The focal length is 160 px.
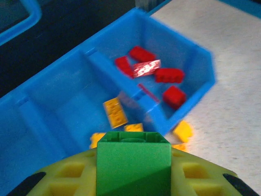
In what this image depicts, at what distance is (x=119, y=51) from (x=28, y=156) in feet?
1.043

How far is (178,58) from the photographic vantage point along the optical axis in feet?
1.148

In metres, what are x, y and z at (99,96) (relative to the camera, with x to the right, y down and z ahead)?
(-0.076, -0.004, 0.389)

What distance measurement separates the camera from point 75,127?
35.8 cm

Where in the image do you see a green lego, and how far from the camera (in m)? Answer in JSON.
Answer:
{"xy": [133, 163], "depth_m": 0.066}

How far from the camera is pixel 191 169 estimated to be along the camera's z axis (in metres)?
0.067

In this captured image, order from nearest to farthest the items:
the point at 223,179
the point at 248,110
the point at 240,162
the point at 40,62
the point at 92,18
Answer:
the point at 223,179 → the point at 240,162 → the point at 248,110 → the point at 40,62 → the point at 92,18

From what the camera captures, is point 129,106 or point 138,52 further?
point 138,52

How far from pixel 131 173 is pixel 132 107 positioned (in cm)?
23.4

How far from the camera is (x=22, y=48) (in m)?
0.331

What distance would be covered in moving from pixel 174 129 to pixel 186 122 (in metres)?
0.034

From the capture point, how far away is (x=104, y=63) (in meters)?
0.295

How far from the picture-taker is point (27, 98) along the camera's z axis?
27.6 centimetres

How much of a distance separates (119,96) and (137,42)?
7.00 inches

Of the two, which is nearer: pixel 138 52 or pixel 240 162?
pixel 240 162

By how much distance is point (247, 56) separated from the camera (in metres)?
0.409

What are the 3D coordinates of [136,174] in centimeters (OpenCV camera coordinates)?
(0.2, 3.2, 6.6)

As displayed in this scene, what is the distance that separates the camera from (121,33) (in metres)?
0.371
